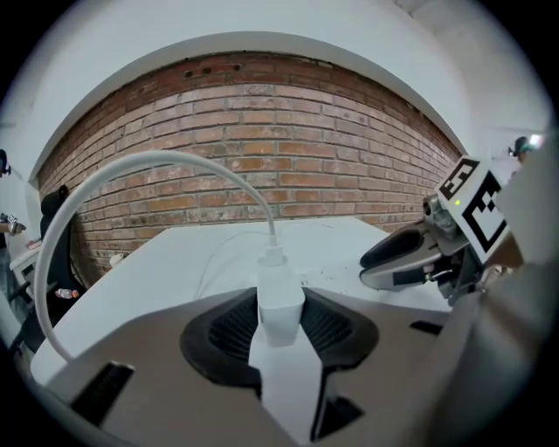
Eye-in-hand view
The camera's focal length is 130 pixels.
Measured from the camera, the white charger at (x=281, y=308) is 74 mm away.
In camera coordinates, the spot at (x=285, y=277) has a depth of 98 mm.
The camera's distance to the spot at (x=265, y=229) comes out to 443 mm.
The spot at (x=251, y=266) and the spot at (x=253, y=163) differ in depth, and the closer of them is the spot at (x=251, y=266).
